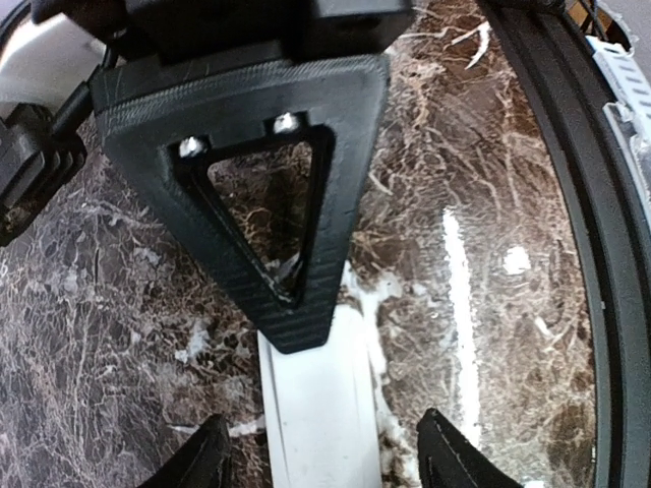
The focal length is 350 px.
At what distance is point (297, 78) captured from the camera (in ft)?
0.210

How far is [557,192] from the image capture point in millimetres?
138

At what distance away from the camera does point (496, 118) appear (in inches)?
6.05

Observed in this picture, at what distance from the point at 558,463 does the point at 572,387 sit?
0.108 ft

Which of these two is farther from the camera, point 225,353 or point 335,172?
point 225,353

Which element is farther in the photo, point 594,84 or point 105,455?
point 594,84

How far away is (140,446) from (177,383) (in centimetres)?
3.6

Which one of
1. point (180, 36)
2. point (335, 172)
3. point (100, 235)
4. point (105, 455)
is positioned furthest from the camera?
point (100, 235)

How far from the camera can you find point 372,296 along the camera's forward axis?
133 millimetres

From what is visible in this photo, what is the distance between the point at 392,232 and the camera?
14.0cm

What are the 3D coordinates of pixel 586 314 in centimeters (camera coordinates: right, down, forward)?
(11.8, 3.0, 11.9)

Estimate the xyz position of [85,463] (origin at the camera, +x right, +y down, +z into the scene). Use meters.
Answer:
(-0.109, 0.103, 0.117)

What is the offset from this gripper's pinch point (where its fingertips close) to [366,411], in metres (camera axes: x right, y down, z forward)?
(0.014, 0.002, 0.016)

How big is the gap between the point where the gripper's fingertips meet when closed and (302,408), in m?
0.018

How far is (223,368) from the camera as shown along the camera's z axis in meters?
0.128

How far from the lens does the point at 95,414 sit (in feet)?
0.410

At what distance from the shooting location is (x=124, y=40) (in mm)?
56

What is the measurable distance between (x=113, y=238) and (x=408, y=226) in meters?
0.138

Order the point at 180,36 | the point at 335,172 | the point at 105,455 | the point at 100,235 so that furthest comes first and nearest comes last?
the point at 100,235 > the point at 105,455 > the point at 335,172 > the point at 180,36

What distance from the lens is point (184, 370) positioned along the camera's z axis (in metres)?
0.129

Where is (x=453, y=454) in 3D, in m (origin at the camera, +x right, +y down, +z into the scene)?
(0.031, 0.048, 0.066)

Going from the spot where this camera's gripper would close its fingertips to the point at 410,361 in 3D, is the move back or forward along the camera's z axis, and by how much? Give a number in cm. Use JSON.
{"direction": "forward", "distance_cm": 3.1}

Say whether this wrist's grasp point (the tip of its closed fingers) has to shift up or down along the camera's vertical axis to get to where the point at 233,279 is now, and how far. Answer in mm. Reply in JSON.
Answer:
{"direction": "up", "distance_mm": 46}

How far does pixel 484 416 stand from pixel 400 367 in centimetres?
4.0

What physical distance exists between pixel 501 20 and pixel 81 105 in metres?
0.245

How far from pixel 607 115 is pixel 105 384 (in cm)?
30.4

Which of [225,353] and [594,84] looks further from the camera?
[594,84]
